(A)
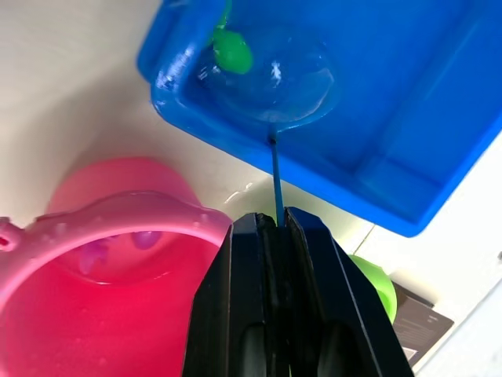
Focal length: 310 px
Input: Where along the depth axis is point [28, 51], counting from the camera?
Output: 15.0 centimeters
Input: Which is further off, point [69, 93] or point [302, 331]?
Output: Point [69, 93]
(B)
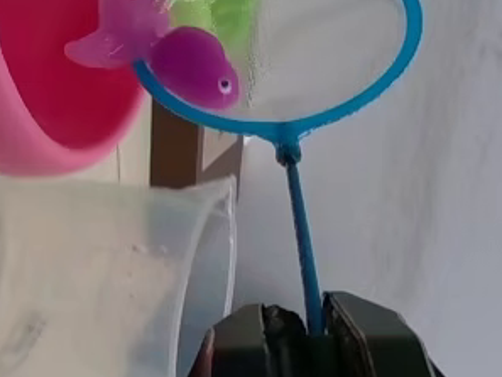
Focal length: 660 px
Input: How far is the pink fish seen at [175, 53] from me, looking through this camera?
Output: 16.9 centimeters
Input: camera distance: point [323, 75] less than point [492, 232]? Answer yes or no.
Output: Yes
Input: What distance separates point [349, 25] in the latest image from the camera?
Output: 18.3 centimeters
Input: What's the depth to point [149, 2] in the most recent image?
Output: 17.3 centimeters
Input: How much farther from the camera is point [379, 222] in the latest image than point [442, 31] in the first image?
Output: 57.0 centimeters
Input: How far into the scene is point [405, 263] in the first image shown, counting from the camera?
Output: 35.8 centimeters
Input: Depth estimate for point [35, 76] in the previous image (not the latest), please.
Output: 15.5 centimeters
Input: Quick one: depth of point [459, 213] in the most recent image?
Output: 78.0 centimeters
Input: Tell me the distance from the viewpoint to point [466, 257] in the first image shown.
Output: 41.3 centimeters
